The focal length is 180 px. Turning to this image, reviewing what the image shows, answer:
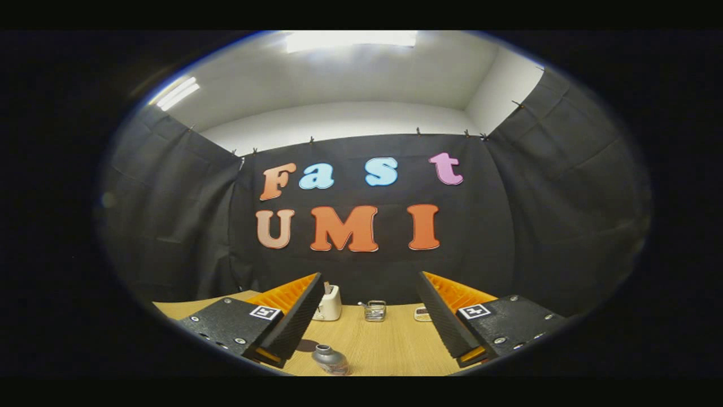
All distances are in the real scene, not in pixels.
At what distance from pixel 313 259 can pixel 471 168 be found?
4.020ft

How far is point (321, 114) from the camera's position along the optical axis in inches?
67.87

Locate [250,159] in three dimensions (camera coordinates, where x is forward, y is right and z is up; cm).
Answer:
(128.8, -98.3, 49.8)

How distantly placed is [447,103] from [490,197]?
1725mm

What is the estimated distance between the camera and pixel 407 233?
102.2cm

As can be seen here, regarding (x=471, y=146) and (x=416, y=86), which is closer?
(x=471, y=146)

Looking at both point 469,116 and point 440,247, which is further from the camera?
point 469,116

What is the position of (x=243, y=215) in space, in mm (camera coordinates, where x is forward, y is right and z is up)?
(1127, -894, -38)

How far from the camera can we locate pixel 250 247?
3.616 feet

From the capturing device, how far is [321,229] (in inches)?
42.33

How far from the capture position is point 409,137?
120.5cm

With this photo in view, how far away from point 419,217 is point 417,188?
20.4cm

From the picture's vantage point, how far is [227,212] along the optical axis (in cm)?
105.6

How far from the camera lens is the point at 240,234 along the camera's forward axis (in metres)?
1.070

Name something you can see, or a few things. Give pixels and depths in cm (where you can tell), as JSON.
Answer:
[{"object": "small grey bottle", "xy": [330, 359]}, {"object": "small wire rack", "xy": [375, 310]}, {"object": "wooden table", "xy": [390, 345], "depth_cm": 47.8}, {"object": "white holder", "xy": [330, 304], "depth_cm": 71.0}]

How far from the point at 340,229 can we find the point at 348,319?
1.883ft

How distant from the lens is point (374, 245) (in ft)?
3.352
